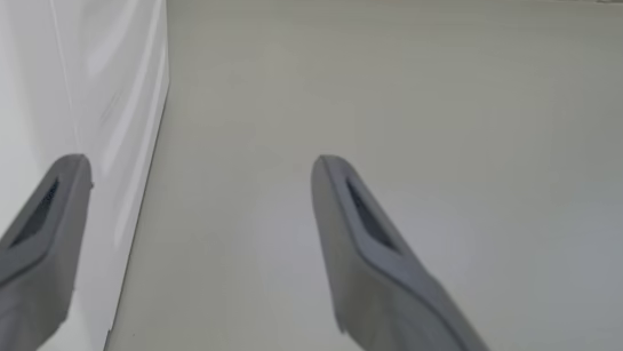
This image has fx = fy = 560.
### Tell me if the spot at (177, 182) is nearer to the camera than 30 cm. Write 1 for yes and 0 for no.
0

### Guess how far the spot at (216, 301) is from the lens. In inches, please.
22.1 in.

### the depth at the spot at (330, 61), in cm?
It's roughly 90.2 cm from the lens.

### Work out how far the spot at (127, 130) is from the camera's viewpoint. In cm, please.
Around 50.8 cm.

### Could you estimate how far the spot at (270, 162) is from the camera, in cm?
Approximately 71.9 cm.

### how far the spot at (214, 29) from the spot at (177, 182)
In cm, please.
Around 37.9 cm.

